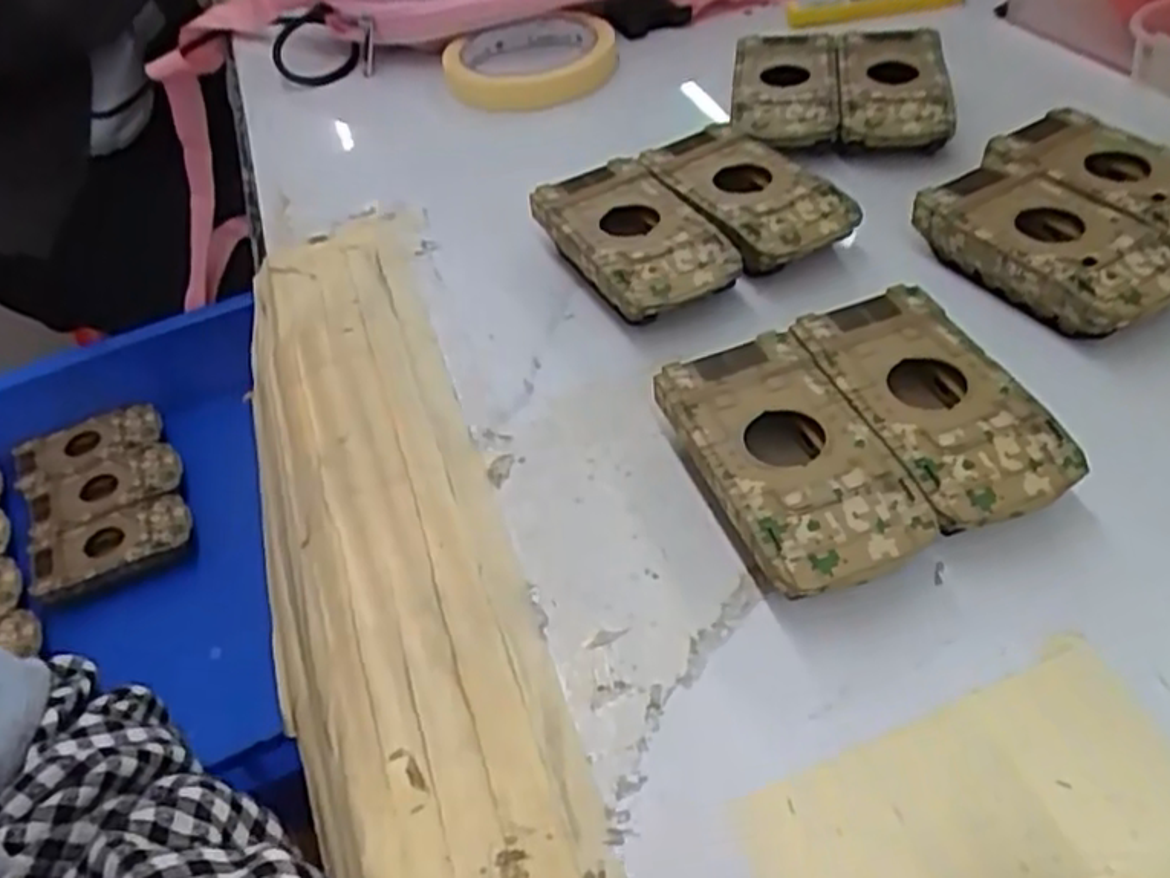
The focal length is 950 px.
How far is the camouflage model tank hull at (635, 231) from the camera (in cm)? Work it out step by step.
Edge pixels: (531, 194), (741, 272)
Real size ≈ 9.2 cm
Size in the image = √((741 - 531)² + (272 - 194)²) = 224 px
Depth = focal length · real size / size in the image = 950 · 9.2 / 224 = 39.0 cm
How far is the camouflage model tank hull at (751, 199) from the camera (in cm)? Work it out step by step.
Edge pixels: (640, 156), (861, 219)
Real size ≈ 9.7 cm
Size in the image = √((861 - 640)² + (219 - 156)²) = 230 px
Depth = focal length · real size / size in the image = 950 · 9.7 / 230 = 40.1 cm
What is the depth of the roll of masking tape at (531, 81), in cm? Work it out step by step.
Edge pixels: (446, 85), (617, 43)
Real size ≈ 10.1 cm
Size in the image = √((617 - 446)² + (85 - 43)²) = 176 px
Depth = focal length · real size / size in the image = 950 · 10.1 / 176 = 54.5 cm
